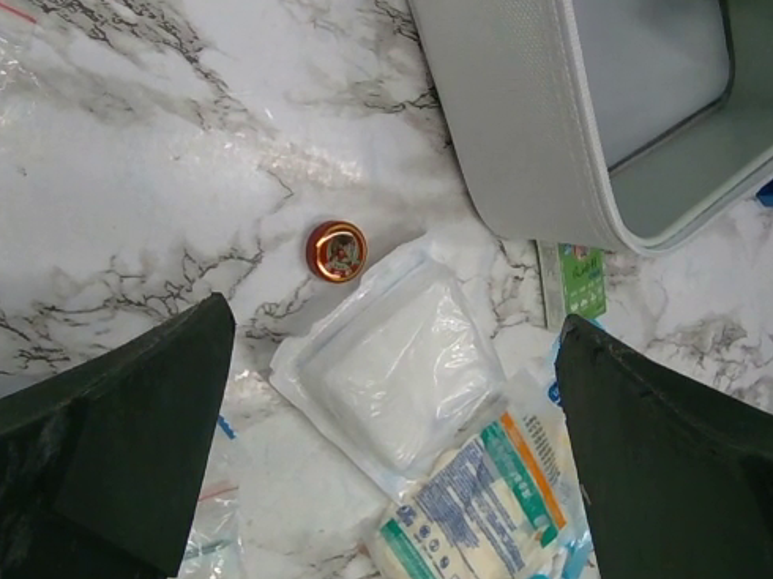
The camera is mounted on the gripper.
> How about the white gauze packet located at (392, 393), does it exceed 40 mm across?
yes
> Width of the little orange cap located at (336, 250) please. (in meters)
approx. 0.026 m
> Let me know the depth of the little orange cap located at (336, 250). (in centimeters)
approx. 25.5 cm
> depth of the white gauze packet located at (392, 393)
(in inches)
approx. 10.2 in
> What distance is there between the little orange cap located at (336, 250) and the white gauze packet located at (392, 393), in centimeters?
approx. 6.4 cm
